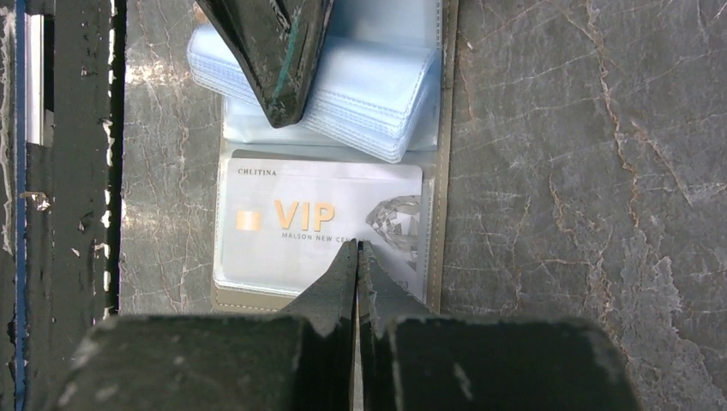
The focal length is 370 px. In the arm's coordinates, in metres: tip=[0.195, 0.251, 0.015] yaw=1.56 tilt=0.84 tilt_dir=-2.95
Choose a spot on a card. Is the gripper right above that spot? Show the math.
Card: at (298, 205)
Going straight down, the gripper lands at: (364, 243)
Error right in the picture ≈ -0.028 m
Error up in the picture ≈ 0.016 m
Picture right, in the arm's axes = (cos(yaw), sin(yaw)) = (cos(1.56), sin(1.56)) = (0.011, 1.000)
Picture up, in the arm's axes = (-sin(yaw), cos(yaw)) = (-1.000, 0.011)
Move = error right * picture right + error up * picture up = -0.028 * (0.011, 1.000) + 0.016 * (-1.000, 0.011) = (-0.016, -0.028) m
Target = tip + move = (0.195, 0.251) + (-0.016, -0.028) = (0.179, 0.223) m
Distance to move = sqrt((-0.016)^2 + (-0.028)^2) = 0.032 m
Lined up (within 0.02 m)? 0.032 >= 0.02, so no
